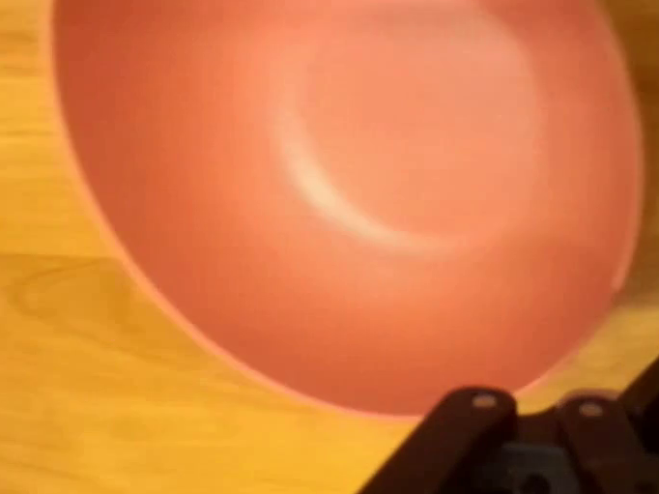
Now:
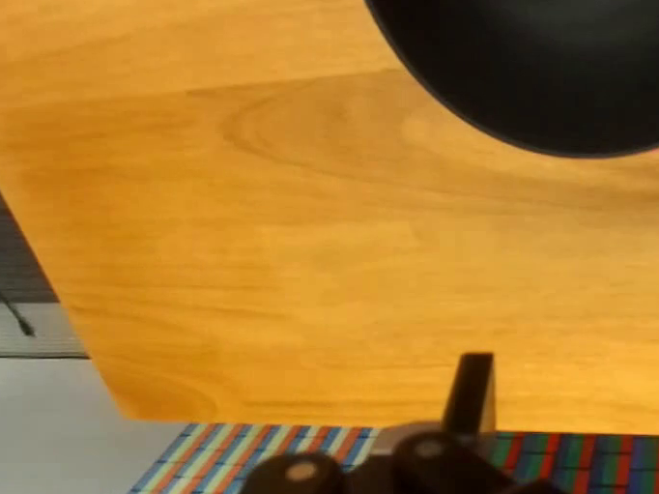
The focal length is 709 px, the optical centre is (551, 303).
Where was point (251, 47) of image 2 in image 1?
[31, 220]
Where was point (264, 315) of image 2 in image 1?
[66, 474]
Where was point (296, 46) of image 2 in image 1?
[76, 225]
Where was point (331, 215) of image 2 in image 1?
[126, 389]
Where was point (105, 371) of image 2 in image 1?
out of view
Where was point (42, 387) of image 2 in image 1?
out of view
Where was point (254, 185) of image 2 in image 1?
[45, 350]
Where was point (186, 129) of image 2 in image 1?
out of view
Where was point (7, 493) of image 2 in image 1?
out of view
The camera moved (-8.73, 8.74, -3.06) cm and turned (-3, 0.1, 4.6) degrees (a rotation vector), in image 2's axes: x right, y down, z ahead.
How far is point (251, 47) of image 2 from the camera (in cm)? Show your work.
Same point in image 1: (31, 220)
Lens distortion: small
Without the rotation = (31, 220) rotated by (3, -0.1, -4.6) degrees = (19, 225)
Disparity in x = 19 - 251 = -232 px
Pixels from centre = 19 - 551 = -532 px
Depth = (focal length * move right - pixels from centre * move ahead) / disparity = (709 * (-8.73) - (-532) * (-3.06)) / (-232) = (-6189.57 - 1627.92) / (-232) = -7817.49 / (-232) = 33.7 cm
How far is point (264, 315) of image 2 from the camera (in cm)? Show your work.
Same point in image 1: (66, 474)
Lens distortion: small
Without the rotation = (66, 474) rotated by (3, -0.1, -4.6) degrees = (84, 473)
Disparity in x = 84 - 264 = -180 px
Pixels from centre = 84 - 551 = -467 px
Depth = (focal length * move right - pixels from centre * move ahead) / disparity = (709 * (-8.73) - (-467) * (-3.06)) / (-180) = (-6189.57 - 1429.02) / (-180) = -7618.59 / (-180) = 42.3 cm
